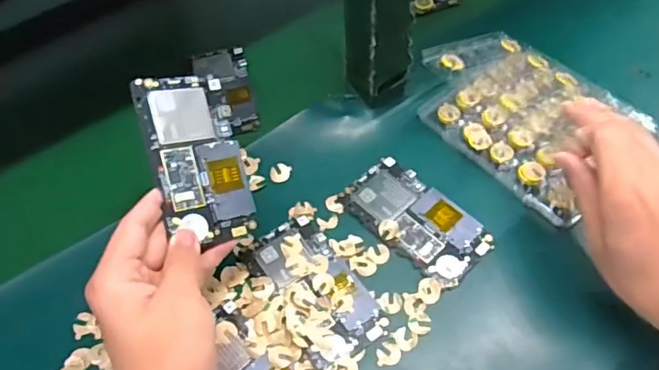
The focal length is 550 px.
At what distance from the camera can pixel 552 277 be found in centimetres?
45.0

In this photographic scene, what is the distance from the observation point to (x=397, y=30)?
468 mm

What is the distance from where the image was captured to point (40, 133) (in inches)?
29.58

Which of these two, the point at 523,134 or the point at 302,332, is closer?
the point at 302,332

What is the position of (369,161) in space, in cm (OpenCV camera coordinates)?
(3.8, -2.2, 51.4)

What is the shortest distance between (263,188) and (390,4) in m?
0.193

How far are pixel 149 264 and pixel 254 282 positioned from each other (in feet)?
0.352

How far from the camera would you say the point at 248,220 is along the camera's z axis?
1.343 ft

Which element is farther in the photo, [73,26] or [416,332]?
[73,26]

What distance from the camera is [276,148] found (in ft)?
1.717

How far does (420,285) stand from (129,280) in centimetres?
22.5

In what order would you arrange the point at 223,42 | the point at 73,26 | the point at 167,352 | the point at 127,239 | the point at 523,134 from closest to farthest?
the point at 167,352
the point at 127,239
the point at 523,134
the point at 73,26
the point at 223,42

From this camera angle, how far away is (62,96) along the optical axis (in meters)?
0.754

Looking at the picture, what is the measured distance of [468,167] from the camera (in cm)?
50.1

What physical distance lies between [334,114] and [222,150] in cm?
16.2

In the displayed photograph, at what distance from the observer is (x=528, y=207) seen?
1.586ft

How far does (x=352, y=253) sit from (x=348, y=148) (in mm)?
112

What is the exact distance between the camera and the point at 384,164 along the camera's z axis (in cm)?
50.5

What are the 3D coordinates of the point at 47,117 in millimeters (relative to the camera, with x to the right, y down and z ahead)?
(-385, -92, 754)

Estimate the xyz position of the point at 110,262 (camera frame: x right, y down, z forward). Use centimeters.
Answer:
(-13.3, 4.7, 33.5)

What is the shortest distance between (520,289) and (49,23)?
2.100 feet

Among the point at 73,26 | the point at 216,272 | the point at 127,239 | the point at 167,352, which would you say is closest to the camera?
the point at 167,352

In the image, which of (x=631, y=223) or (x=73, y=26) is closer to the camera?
(x=631, y=223)
